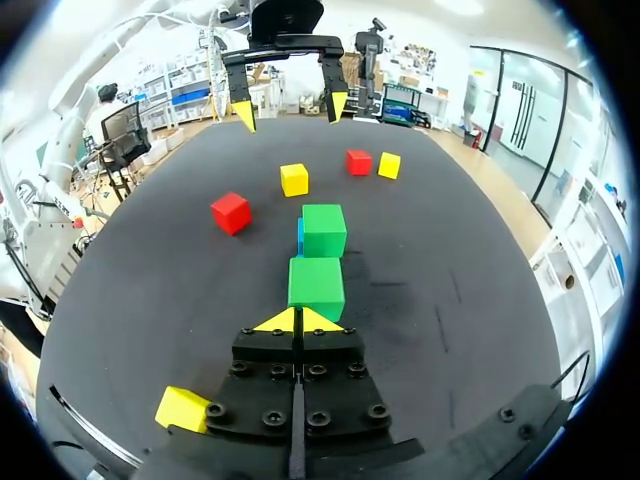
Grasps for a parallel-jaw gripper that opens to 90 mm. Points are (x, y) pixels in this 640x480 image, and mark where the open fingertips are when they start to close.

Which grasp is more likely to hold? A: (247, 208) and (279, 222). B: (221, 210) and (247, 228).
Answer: B

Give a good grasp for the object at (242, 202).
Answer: [[213, 240], [260, 205]]

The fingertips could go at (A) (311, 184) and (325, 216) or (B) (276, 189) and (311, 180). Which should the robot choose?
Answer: B

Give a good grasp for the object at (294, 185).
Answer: [[274, 188], [313, 181]]

